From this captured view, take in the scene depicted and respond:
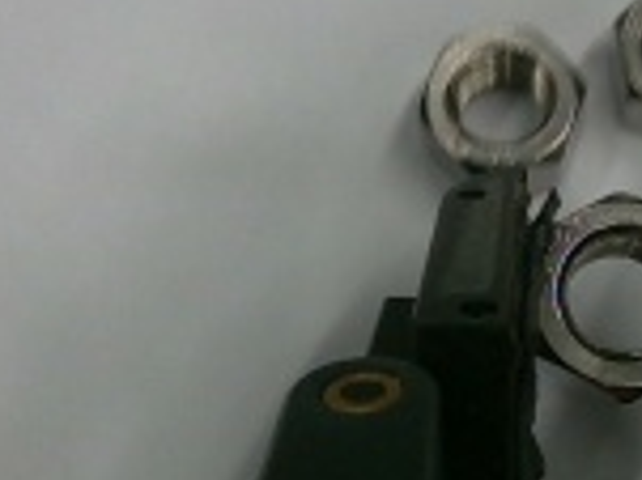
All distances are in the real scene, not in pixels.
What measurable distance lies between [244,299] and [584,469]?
5.3cm

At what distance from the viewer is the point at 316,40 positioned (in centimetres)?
14.5

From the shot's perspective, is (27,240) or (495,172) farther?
(27,240)

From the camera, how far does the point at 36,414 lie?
139 millimetres

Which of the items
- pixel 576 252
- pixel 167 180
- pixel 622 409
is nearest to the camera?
pixel 576 252

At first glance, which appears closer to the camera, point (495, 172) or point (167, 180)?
point (495, 172)

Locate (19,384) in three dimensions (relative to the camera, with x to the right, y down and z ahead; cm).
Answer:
(-4.0, 2.0, 14.0)

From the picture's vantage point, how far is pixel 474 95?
131 millimetres

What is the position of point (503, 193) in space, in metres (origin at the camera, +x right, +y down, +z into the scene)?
(0.019, -0.005, 0.095)

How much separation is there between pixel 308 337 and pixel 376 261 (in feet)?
0.046

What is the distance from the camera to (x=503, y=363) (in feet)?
0.242

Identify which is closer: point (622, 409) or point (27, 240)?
point (622, 409)

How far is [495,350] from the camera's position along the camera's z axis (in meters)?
0.074

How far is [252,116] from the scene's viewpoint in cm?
14.4

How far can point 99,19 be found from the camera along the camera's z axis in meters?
0.154

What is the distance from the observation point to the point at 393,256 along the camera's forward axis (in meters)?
0.133

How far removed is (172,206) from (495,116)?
4.9 cm

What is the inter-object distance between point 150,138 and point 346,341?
43 millimetres

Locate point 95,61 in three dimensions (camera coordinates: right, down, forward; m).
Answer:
(-0.033, -0.027, 0.152)

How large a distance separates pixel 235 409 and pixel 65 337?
0.027 meters

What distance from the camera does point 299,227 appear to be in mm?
137

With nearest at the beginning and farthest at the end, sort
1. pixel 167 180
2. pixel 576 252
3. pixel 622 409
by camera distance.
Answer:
1. pixel 576 252
2. pixel 622 409
3. pixel 167 180
